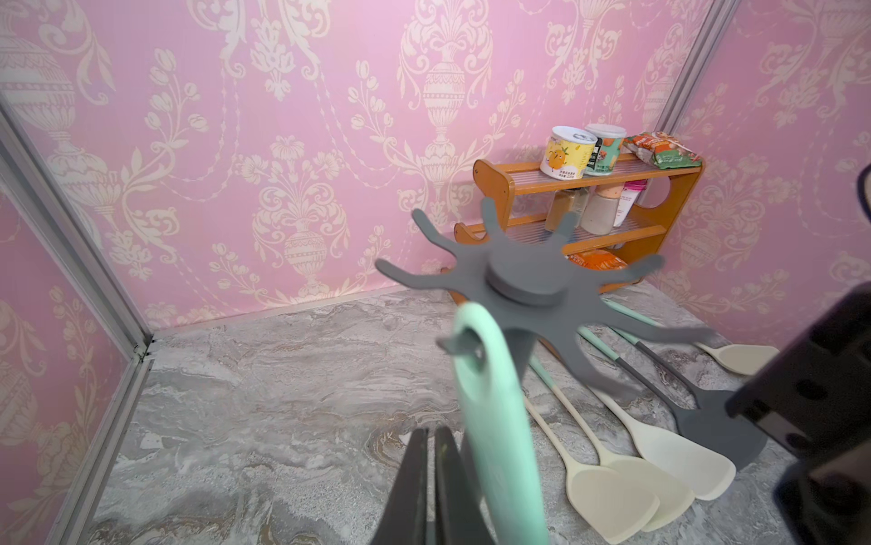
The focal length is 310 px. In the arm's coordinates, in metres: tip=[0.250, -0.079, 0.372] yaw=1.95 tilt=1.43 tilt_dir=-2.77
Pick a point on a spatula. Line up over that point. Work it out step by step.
Spatula: pixel (606, 498)
Where the gripper would land: below the picture
Gap right in the picture ~ 0.249 m
Gap up in the picture ~ 0.112 m
Picture right, in the arm's axes = (cos(yaw), sin(yaw)) = (cos(1.95), sin(1.95)) = (-0.370, 0.929)
Picture up, in the arm's axes = (-sin(yaw), cos(yaw)) = (-0.929, -0.370)
Move = gap right * picture right + gap up * picture up = 0.249 * (-0.370, 0.929) + 0.112 * (-0.929, -0.370) = (-0.196, 0.190) m
Target = tip + move = (0.250, -0.079) + (-0.196, 0.190) = (0.054, 0.111) m
Length of the move = sqrt((-0.196)**2 + 0.190**2) = 0.273 m
Already lined up (within 0.02 m)? 0.273 >= 0.02, so no
